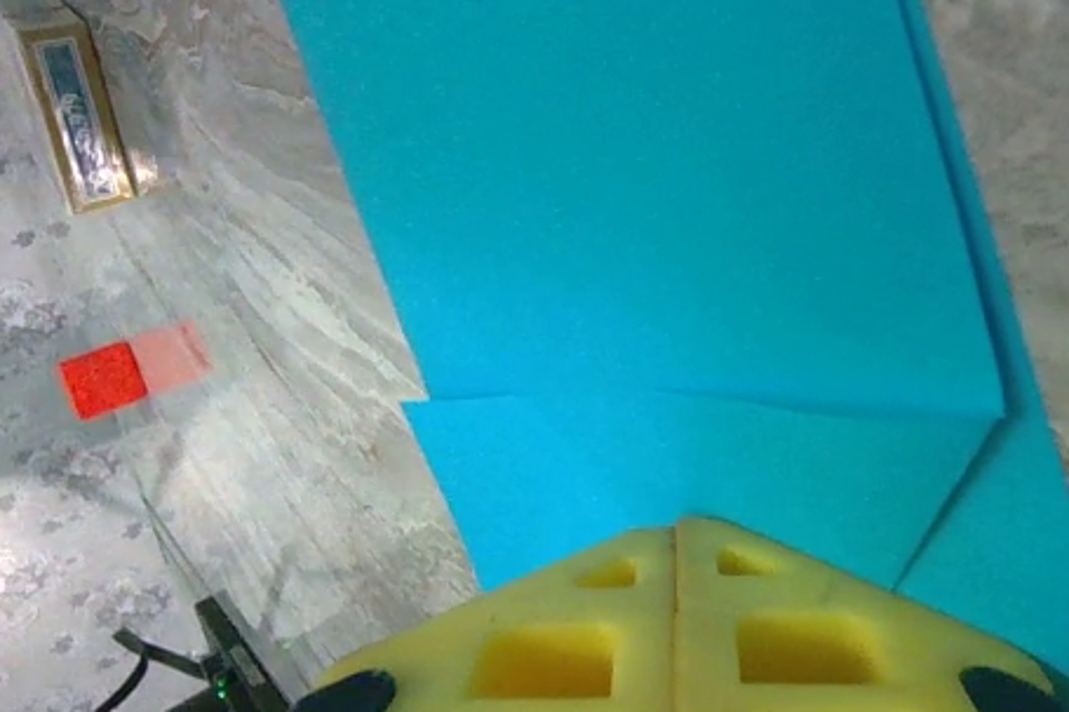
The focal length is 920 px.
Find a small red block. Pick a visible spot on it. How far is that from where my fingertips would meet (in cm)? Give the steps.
Where the fingertips would meet: at (678, 569), depth ~ 9.3 cm
Small red block: at (104, 379), depth ~ 43.1 cm
Ahead = object depth - fingertip depth = 43.1 - 9.3 = 33.8 cm
Right of the fingertips ~ -26.8 cm
Down from the fingertips ~ 3.9 cm
Straight-line distance = sqrt(ahead**2 + right**2 + down**2) = sqrt(33.8**2 + (-26.8)**2 + 3.9**2) = 43.3 cm
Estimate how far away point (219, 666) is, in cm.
47.5
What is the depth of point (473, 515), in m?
0.142
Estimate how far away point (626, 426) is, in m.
0.098
